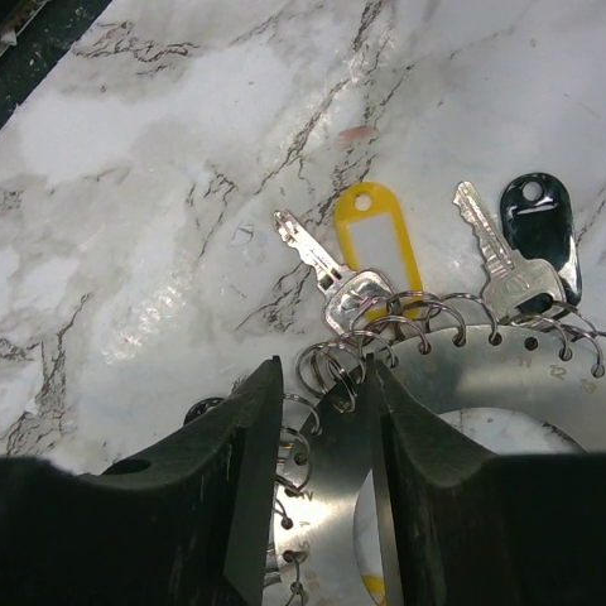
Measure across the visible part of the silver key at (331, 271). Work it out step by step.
Physical size ≈ 4.2 cm
Edge pixels: (280, 210), (361, 306)
Size in the image = √((361 − 280)² + (306 − 210)²) = 126 px
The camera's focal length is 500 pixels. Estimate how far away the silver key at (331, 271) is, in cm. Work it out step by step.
Distance from the camera = focal length × physical size ÷ size in the image = 500 × 4.2 ÷ 126 = 16.7 cm
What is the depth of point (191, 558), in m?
0.061
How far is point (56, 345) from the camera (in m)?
0.169
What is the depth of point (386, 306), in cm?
16.4
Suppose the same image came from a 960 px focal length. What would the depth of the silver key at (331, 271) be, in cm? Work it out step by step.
Distance from the camera = focal length × physical size ÷ size in the image = 960 × 4.2 ÷ 126 = 32.0 cm
